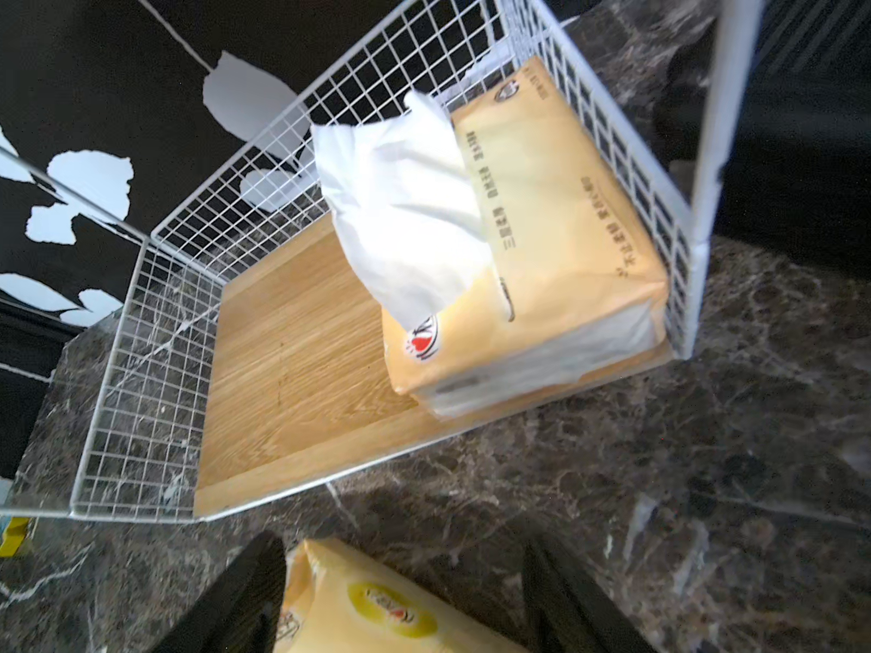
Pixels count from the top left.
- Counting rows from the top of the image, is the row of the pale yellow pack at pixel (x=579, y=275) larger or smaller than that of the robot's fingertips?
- smaller
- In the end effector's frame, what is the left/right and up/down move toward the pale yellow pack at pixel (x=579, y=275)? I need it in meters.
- right by 0.054 meters, up by 0.053 meters
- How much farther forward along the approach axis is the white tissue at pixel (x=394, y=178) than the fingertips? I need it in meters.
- 0.109 meters
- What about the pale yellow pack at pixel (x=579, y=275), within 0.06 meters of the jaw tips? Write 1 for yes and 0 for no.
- 0
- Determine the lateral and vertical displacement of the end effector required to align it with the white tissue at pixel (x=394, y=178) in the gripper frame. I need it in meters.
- left by 0.003 meters, up by 0.074 meters
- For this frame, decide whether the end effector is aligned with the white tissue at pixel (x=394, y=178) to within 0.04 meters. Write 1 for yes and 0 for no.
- 0
